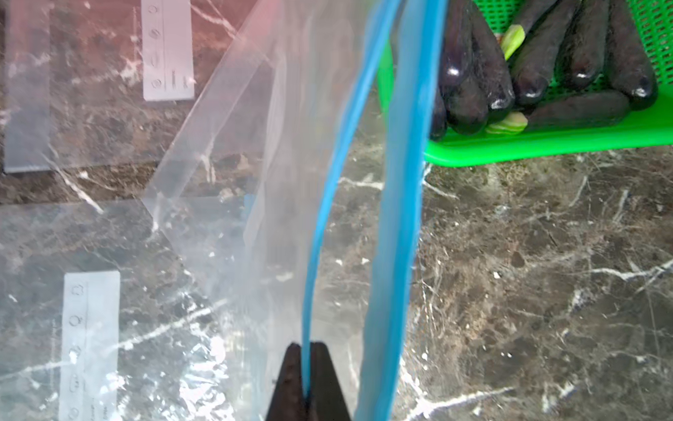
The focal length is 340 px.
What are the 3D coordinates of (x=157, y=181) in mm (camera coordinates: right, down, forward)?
(-187, -29, 339)

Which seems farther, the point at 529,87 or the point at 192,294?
the point at 529,87

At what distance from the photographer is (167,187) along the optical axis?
0.341m

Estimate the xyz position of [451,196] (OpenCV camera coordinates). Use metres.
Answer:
(0.128, -0.017, 0.399)

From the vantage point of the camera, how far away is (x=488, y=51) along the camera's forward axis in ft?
1.187

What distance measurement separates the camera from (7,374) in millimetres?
313

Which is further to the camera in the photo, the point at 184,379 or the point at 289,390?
the point at 184,379

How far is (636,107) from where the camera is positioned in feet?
1.340

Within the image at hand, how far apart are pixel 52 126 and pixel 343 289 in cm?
34.0

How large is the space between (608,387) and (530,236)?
0.564 ft

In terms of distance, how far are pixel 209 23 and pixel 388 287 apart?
0.363 metres

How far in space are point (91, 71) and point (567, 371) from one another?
0.599 meters

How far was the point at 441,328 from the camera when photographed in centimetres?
39.3

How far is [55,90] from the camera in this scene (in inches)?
12.61

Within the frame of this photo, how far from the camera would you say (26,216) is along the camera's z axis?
1.037ft

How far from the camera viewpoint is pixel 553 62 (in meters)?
0.380

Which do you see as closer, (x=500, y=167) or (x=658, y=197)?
(x=500, y=167)

